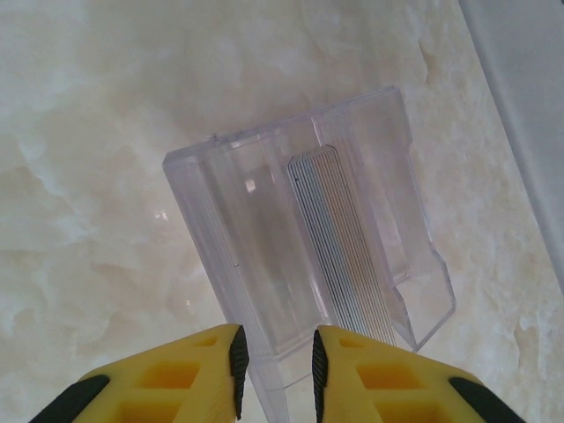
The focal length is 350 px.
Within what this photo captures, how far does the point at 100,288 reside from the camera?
13.8 cm

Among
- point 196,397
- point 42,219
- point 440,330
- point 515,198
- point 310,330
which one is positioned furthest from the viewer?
point 515,198

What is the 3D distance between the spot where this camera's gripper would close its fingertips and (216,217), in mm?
74

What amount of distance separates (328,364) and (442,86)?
0.200m

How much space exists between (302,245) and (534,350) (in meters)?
0.221

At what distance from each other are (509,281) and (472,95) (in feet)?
0.436

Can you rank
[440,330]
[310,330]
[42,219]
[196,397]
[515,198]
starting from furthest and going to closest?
1. [515,198]
2. [440,330]
3. [310,330]
4. [42,219]
5. [196,397]

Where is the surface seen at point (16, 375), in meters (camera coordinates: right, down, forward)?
(-0.096, 0.060, 0.127)

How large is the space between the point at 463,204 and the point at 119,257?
0.667 feet

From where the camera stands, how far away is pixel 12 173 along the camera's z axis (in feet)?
0.409

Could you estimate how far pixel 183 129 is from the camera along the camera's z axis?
0.149 meters

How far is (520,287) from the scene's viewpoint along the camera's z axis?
25.0 centimetres

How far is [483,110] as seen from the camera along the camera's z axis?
22.8 centimetres

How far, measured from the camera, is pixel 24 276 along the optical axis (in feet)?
0.417

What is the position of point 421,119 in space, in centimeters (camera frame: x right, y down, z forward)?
(8.7, -5.7, 20.6)

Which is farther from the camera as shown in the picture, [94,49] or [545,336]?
[545,336]

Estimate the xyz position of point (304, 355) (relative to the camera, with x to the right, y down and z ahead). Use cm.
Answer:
(1.4, 7.1, 17.5)

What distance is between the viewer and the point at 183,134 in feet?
0.490

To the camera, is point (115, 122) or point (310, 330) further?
point (310, 330)

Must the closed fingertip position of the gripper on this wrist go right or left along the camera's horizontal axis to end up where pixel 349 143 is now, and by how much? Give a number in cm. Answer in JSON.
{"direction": "right", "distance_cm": 3.8}

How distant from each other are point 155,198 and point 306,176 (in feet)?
0.232

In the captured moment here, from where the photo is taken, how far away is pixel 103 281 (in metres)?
0.138

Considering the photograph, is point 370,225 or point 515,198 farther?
point 515,198

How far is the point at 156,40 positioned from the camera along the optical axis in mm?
144

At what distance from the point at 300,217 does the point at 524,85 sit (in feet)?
0.619

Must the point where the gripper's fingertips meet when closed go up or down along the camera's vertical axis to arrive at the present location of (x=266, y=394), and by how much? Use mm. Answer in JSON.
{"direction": "down", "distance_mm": 53}

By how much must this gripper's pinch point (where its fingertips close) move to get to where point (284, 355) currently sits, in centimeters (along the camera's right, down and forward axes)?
(0.3, 3.5, 7.6)
